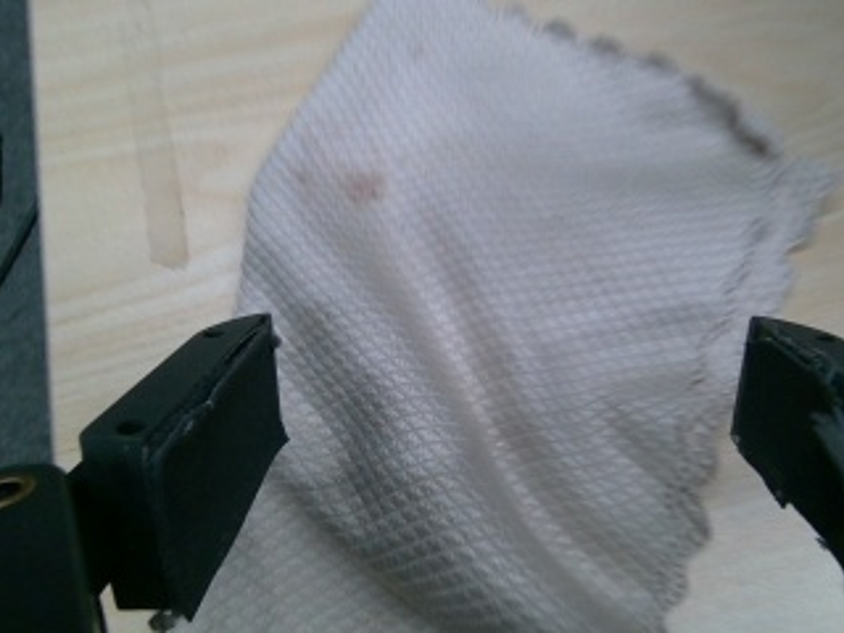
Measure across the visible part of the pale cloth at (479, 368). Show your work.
True size ≈ 11.5 cm
Edge pixels: (241, 286), (715, 449)
Size in pixels = √((715 - 241)² + (449 - 286)²) = 501 px
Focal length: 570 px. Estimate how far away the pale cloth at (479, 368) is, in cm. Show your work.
Depth = focal length × true size / size in pixels = 570 × 11.5 / 501 = 13.1 cm
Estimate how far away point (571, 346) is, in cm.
13.2
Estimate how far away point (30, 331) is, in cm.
79.0
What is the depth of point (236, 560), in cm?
12.3
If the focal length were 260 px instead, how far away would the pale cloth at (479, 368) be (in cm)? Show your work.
Depth = focal length × true size / size in pixels = 260 × 11.5 / 501 = 6.0 cm
